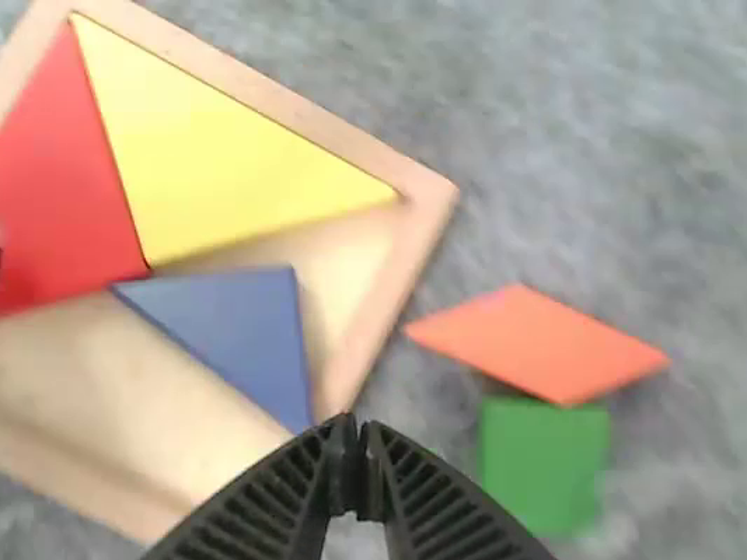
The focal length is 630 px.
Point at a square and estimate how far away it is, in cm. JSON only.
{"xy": [545, 459], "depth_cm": 17.3}
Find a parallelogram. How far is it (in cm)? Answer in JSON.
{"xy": [540, 343], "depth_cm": 17.4}
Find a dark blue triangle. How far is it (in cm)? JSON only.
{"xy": [240, 329], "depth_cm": 16.3}
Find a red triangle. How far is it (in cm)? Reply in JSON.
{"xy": [42, 210], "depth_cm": 16.2}
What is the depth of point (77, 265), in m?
0.162
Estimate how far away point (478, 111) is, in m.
0.186
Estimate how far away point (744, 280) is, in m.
0.192
